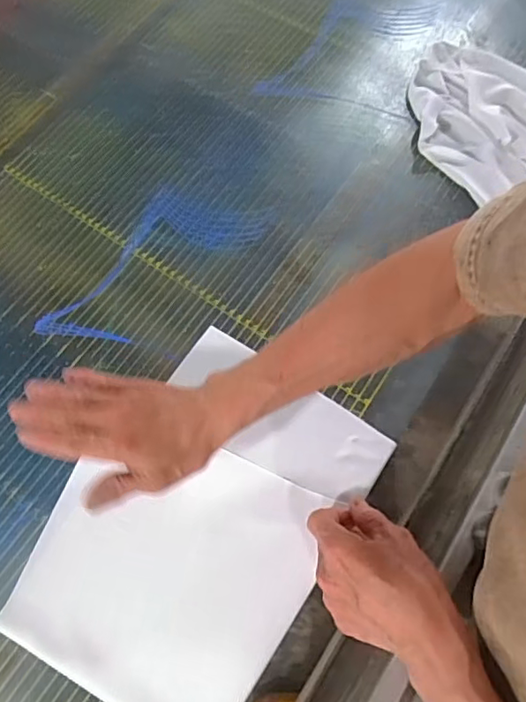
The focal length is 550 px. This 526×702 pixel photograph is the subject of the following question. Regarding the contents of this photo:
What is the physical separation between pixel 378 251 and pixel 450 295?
21.3 cm

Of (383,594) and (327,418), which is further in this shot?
(327,418)

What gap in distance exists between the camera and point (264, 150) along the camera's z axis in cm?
65.5

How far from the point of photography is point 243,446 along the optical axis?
521 millimetres

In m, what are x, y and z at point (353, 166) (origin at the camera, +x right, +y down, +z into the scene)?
(0.104, -0.222, 0.652)

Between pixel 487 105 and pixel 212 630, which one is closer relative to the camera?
pixel 212 630

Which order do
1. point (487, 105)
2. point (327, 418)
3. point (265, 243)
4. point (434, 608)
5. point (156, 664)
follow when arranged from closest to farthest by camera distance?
point (434, 608) → point (156, 664) → point (327, 418) → point (265, 243) → point (487, 105)

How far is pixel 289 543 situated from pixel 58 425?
225mm

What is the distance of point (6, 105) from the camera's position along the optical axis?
0.657m

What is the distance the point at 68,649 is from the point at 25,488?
13.7 centimetres

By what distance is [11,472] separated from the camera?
50.7 centimetres

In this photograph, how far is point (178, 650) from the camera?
0.473m

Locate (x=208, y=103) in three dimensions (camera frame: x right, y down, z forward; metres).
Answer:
(-0.072, -0.320, 0.679)

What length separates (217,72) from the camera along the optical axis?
70.1 centimetres

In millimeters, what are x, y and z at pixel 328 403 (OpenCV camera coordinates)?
(59, 47, 545)

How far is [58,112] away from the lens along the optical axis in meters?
0.654

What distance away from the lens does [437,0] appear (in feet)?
2.475

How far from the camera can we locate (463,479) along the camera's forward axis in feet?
1.716

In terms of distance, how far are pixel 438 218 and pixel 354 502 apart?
32.1 cm

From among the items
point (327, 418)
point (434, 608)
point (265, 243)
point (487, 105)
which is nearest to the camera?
point (434, 608)

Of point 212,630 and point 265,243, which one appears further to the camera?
point 265,243

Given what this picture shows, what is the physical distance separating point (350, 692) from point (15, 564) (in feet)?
0.956

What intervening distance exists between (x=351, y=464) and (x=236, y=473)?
10.4 centimetres
